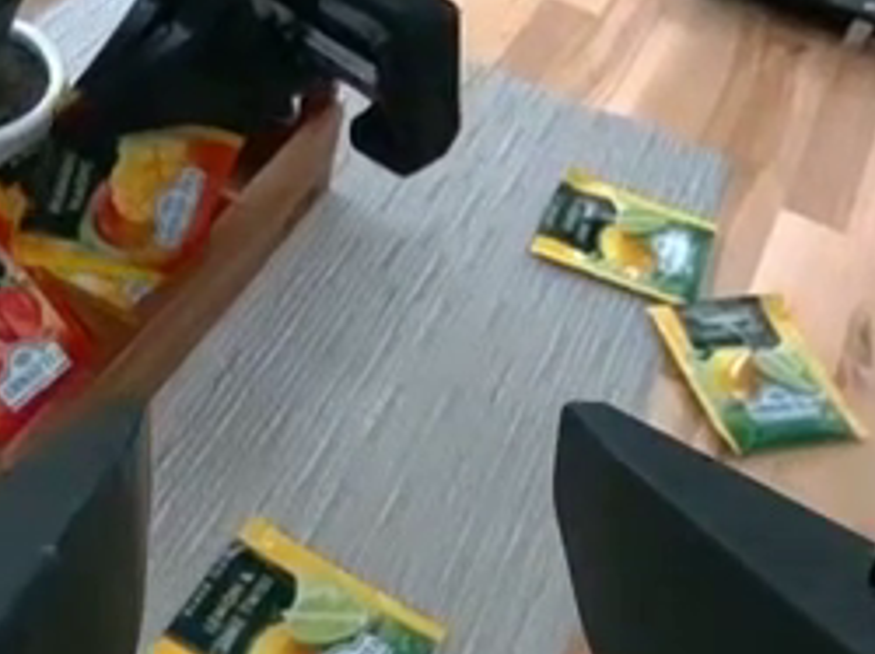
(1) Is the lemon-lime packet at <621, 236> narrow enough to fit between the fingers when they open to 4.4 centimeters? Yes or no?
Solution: no
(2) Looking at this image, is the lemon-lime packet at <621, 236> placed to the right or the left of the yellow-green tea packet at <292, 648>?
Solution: right
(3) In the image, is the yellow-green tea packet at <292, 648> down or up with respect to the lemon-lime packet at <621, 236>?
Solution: down
